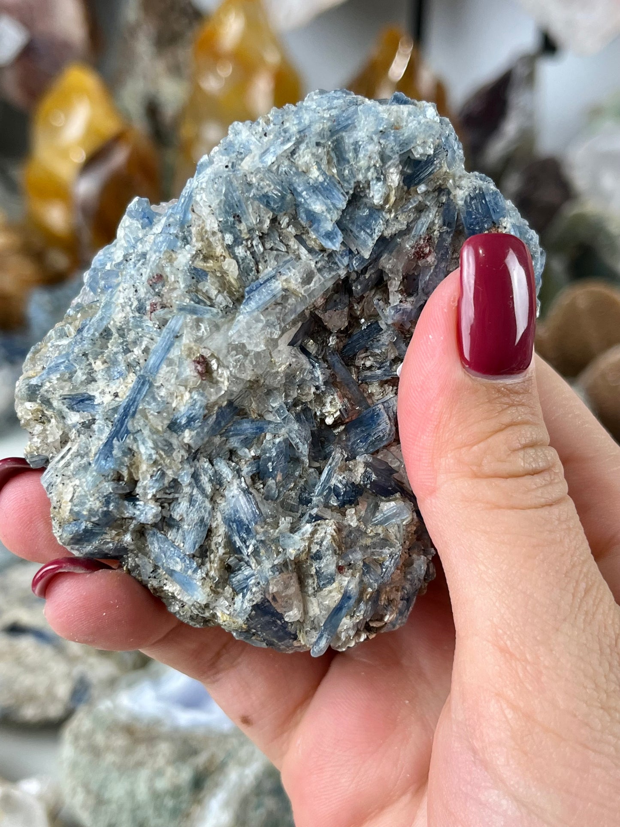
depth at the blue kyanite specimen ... 7.6 in
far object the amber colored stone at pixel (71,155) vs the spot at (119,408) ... the amber colored stone at pixel (71,155)
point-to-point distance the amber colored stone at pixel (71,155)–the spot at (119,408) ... 8.5 in
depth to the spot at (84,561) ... 8.1 in
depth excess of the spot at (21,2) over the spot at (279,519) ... 7.8 in
